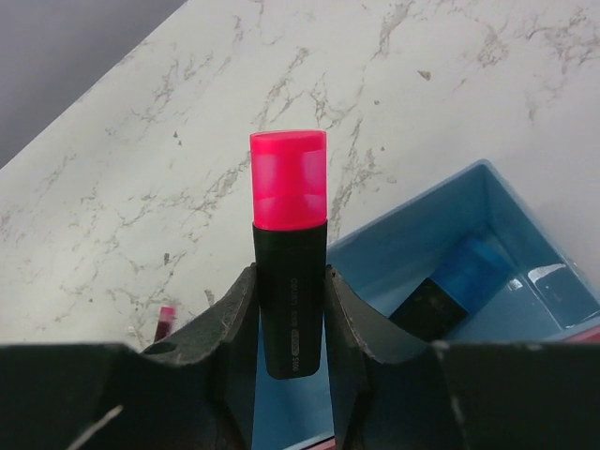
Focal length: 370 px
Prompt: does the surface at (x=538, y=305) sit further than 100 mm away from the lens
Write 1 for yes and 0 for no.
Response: 1

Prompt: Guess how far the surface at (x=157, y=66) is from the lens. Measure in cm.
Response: 41

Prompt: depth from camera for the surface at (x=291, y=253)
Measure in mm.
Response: 129

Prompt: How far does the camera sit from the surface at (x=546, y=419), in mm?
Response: 30

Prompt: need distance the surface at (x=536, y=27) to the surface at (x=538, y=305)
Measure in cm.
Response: 18

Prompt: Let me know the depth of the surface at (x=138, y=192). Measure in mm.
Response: 357

